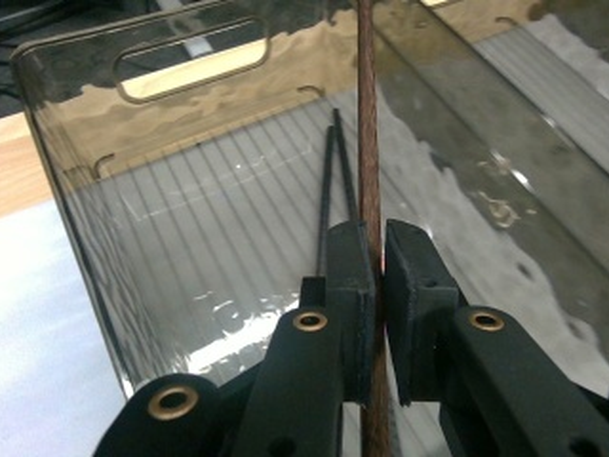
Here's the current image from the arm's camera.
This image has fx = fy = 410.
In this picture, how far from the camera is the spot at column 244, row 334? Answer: around 19.9 centimetres
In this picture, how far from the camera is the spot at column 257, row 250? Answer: around 21.9 centimetres
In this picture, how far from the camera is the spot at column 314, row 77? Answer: around 26.6 centimetres
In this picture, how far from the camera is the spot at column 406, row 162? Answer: around 22.1 centimetres
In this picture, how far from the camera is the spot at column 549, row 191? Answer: around 18.4 centimetres
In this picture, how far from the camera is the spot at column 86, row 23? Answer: around 130.6 centimetres
